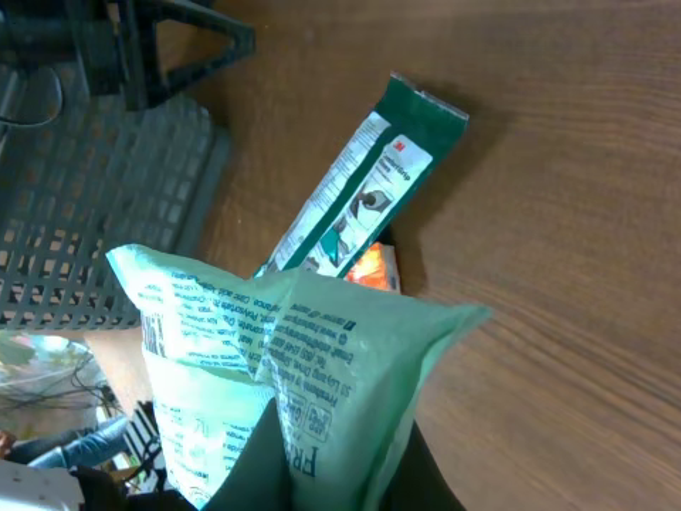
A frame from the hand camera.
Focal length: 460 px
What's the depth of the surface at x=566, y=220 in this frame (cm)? Approximately 34.4 centimeters
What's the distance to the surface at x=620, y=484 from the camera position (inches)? Approximately 11.2 inches
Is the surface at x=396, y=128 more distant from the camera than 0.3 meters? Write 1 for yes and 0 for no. 1
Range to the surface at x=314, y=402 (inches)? Approximately 2.9 inches
